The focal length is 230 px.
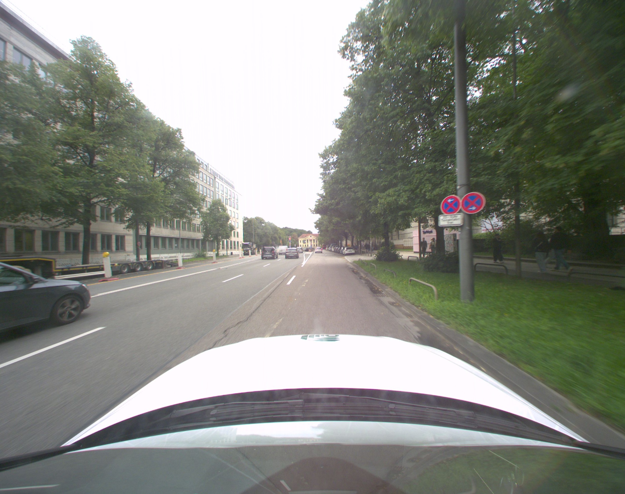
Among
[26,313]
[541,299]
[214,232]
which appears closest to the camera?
[26,313]

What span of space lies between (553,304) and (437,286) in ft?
7.79

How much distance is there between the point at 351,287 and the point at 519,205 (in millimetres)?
6392

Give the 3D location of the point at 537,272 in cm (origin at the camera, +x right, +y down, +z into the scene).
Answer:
(901, 109, 956)

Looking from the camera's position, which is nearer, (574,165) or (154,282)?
(574,165)

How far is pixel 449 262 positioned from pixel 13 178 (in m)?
20.2

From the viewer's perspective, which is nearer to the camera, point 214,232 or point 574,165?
point 574,165

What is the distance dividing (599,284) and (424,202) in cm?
492

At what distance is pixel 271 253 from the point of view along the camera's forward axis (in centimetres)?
2991

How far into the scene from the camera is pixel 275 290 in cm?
837

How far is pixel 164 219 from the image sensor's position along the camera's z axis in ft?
98.4

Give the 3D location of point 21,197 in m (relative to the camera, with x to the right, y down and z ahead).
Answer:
(-14.96, -2.40, 11.83)

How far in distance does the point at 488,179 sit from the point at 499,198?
2.17 feet

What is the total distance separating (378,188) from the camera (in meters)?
10.3

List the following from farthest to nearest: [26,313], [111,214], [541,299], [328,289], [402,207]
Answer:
1. [111,214]
2. [402,207]
3. [328,289]
4. [541,299]
5. [26,313]

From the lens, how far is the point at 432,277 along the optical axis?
340 inches

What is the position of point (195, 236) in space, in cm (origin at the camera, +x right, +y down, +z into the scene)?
(-2559, -178, 4925)

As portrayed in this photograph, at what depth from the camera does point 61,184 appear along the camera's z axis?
1222 cm

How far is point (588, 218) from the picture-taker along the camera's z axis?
13641 millimetres

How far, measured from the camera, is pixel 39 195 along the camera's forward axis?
40.0 ft

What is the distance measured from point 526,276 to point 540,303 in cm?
520

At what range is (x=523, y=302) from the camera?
15.3ft

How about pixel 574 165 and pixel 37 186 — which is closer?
pixel 574 165
